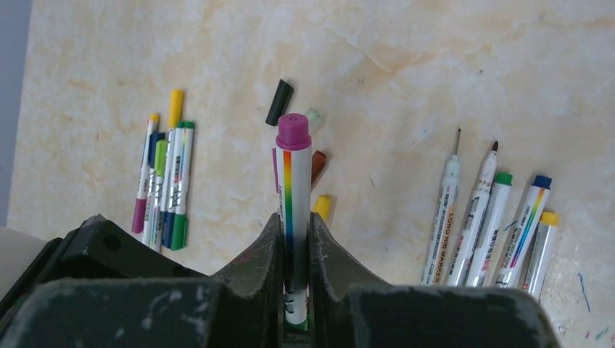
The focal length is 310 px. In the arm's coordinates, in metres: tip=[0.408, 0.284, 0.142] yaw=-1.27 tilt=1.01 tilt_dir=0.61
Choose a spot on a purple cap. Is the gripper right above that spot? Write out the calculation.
Purple cap: pixel (293, 139)
Spot straight below the gripper: (365, 209)
Offset right in the picture ≈ 0.026 m, ignoring height (the point only appears left of the landing spot because of the viewpoint)
Offset up in the picture ≈ 0.026 m
Picture right, in the arm's axes = (cos(yaw), sin(yaw)) = (cos(-1.27), sin(-1.27)) = (0.296, -0.955)
Picture up, in the arm's axes = (-sin(yaw), cos(yaw)) = (0.955, 0.296)
Move = offset right × picture right + offset up × picture up = 0.026 × (0.296, -0.955) + 0.026 × (0.955, 0.296) = (0.033, -0.017) m
New position = tip + move = (0.408, 0.284) + (0.033, -0.017) = (0.441, 0.267) m
Distance to move = √(0.033² + (-0.017)²) = 0.037 m
Lined up (within 0.02 m)? 0.037 ≥ 0.02, so no
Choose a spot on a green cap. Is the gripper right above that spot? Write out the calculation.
Green cap: pixel (161, 145)
Spot straight below the gripper: (365, 209)
Offset right in the picture ≈ -0.223 m
Offset up in the picture ≈ 0.066 m
Picture right, in the arm's axes = (cos(yaw), sin(yaw)) = (cos(-1.27), sin(-1.27)) = (0.296, -0.955)
Picture up, in the arm's axes = (-sin(yaw), cos(yaw)) = (0.955, 0.296)
Move = offset right × picture right + offset up × picture up = -0.223 × (0.296, -0.955) + 0.066 × (0.955, 0.296) = (-0.003, 0.233) m
New position = tip + move = (0.408, 0.284) + (-0.003, 0.233) = (0.405, 0.517) m
Distance to move = √((-0.003)² + 0.233²) = 0.233 m
Lined up (within 0.02 m)? 0.233 ≥ 0.02, so no
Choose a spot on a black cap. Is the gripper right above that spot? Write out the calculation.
Black cap: pixel (285, 90)
Spot straight below the gripper: (365, 209)
Offset right in the picture ≈ -0.067 m
Offset up in the picture ≈ 0.105 m
Picture right, in the arm's axes = (cos(yaw), sin(yaw)) = (cos(-1.27), sin(-1.27)) = (0.296, -0.955)
Picture up, in the arm's axes = (-sin(yaw), cos(yaw)) = (0.955, 0.296)
Move = offset right × picture right + offset up × picture up = -0.067 × (0.296, -0.955) + 0.105 × (0.955, 0.296) = (0.080, 0.095) m
New position = tip + move = (0.408, 0.284) + (0.080, 0.095) = (0.488, 0.379) m
Distance to move = √(0.080² + 0.095²) = 0.124 m
Lined up (within 0.02 m)? 0.124 ≥ 0.02, so no
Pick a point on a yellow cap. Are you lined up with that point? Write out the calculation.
Yellow cap: pixel (175, 93)
Spot straight below the gripper: (365, 209)
Offset right in the picture ≈ -0.203 m
Offset up in the picture ≈ 0.121 m
Picture right, in the arm's axes = (cos(yaw), sin(yaw)) = (cos(-1.27), sin(-1.27)) = (0.296, -0.955)
Picture up, in the arm's axes = (-sin(yaw), cos(yaw)) = (0.955, 0.296)
Move = offset right × picture right + offset up × picture up = -0.203 × (0.296, -0.955) + 0.121 × (0.955, 0.296) = (0.055, 0.230) m
New position = tip + move = (0.408, 0.284) + (0.055, 0.230) = (0.463, 0.514) m
Distance to move = √(0.055² + 0.230²) = 0.236 m
Lined up (within 0.02 m)? 0.236 ≥ 0.02, so no
